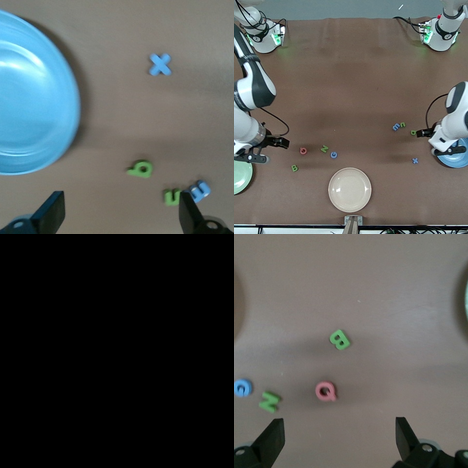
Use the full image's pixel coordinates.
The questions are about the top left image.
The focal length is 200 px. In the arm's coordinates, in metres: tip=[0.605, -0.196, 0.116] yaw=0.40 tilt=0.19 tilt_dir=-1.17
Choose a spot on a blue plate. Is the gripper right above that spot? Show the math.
Blue plate: pixel (18, 94)
Going straight down, the gripper lands at: (126, 148)
Gap right in the image ≈ -0.134 m
Gap up in the image ≈ 0.079 m
Image right, in the arm's axes = (cos(yaw), sin(yaw)) = (cos(0.40), sin(0.40)) = (0.921, 0.389)
Image up, in the arm's axes = (-sin(yaw), cos(yaw)) = (-0.389, 0.921)
Move = gap right × image right + gap up × image up = -0.134 × (0.921, 0.389) + 0.079 × (-0.389, 0.921) = (-0.154, 0.021) m
Goal = tip + move = (0.605, -0.196) + (-0.154, 0.021) = (0.451, -0.175) m
Length of the move = √((-0.154)² + 0.021²) = 0.155 m
Lined up (within 0.02 m)? 0.155 ≥ 0.02, so no
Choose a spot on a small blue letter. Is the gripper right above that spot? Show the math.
Small blue letter: pixel (199, 190)
Going straight down, the gripper lands at: (126, 148)
Gap right in the image ≈ 0.106 m
Gap up in the image ≈ -0.069 m
Image right, in the arm's axes = (cos(yaw), sin(yaw)) = (cos(0.40), sin(0.40)) = (0.921, 0.389)
Image up, in the arm's axes = (-sin(yaw), cos(yaw)) = (-0.389, 0.921)
Move = gap right × image right + gap up × image up = 0.106 × (0.921, 0.389) + (-0.069) × (-0.389, 0.921) = (0.124, -0.022) m
Goal = tip + move = (0.605, -0.196) + (0.124, -0.022) = (0.729, -0.218) m
Length of the move = √(0.124² + (-0.022)²) = 0.126 m
Lined up (within 0.02 m)? 0.126 ≥ 0.02, so no
